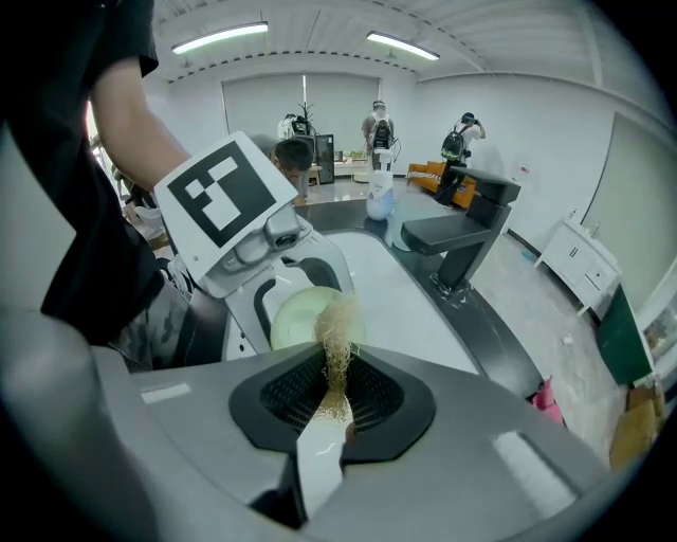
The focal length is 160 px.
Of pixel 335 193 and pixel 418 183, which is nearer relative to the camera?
pixel 335 193

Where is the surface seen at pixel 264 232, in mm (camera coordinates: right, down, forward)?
(-57, -24, 111)

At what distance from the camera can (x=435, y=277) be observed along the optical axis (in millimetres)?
244

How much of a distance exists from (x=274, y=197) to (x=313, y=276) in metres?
0.105

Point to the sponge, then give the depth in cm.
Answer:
[339, 340], 9.1 cm

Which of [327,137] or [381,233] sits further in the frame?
[327,137]

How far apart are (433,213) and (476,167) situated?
11.885 feet

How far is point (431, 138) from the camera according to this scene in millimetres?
2893

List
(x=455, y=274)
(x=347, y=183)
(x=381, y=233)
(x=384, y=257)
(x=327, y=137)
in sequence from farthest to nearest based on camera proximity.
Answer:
(x=347, y=183) → (x=327, y=137) → (x=381, y=233) → (x=384, y=257) → (x=455, y=274)

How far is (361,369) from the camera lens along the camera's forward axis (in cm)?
7.8

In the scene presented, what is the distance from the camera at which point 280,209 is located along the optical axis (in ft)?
0.361

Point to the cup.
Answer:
(302, 317)

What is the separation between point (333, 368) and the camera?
88 millimetres

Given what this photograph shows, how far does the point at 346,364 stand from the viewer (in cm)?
8.7

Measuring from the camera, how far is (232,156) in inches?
3.04

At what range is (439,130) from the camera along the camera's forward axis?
2.620 meters

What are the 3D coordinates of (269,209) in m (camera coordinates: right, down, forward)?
(-0.050, -0.038, 0.102)

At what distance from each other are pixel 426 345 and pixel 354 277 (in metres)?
0.156

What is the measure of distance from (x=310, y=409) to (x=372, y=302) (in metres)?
0.182
